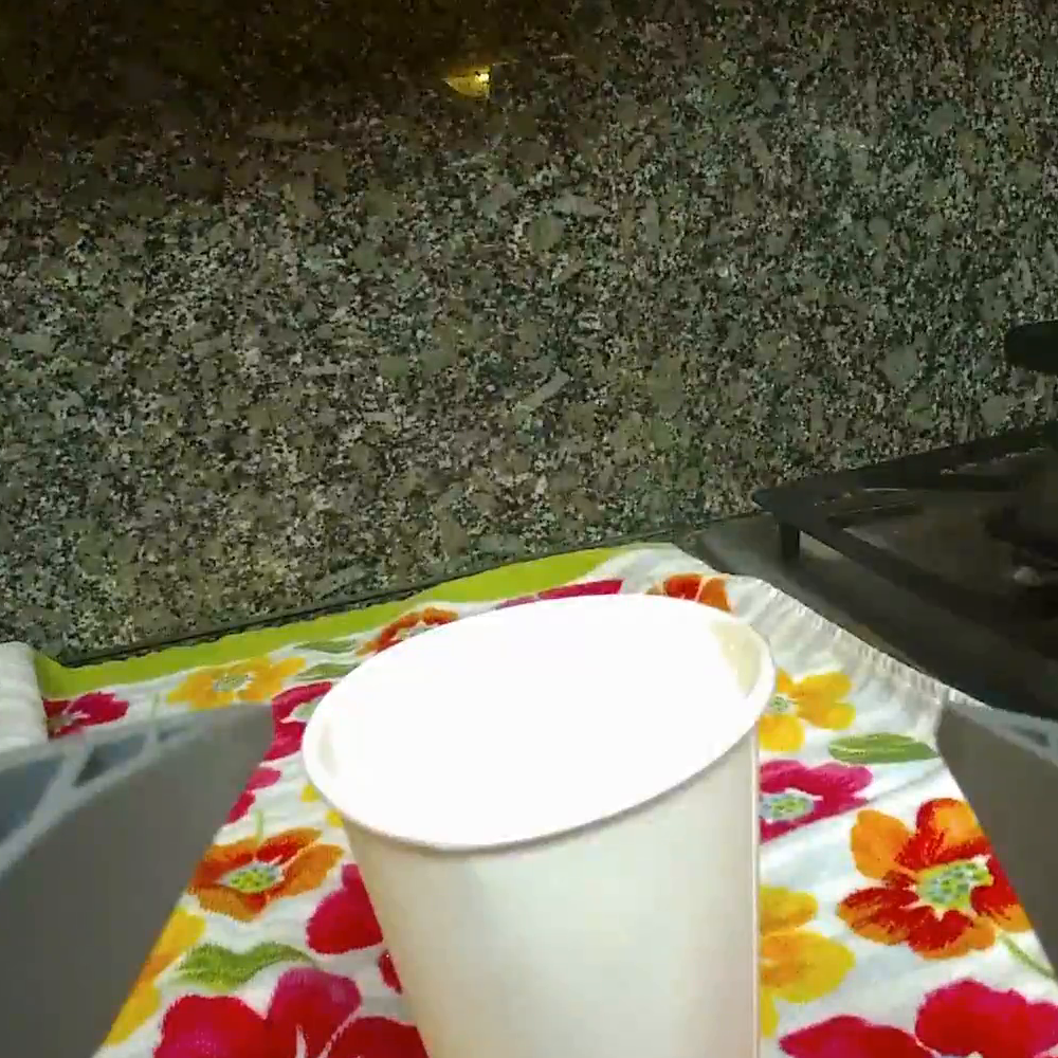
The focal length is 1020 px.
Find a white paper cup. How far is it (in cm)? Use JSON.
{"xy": [531, 777], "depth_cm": 21.1}
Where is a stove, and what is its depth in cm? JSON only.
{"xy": [1020, 565], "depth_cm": 45.4}
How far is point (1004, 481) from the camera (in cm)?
59.3
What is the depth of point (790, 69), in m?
0.647
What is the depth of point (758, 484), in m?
0.684
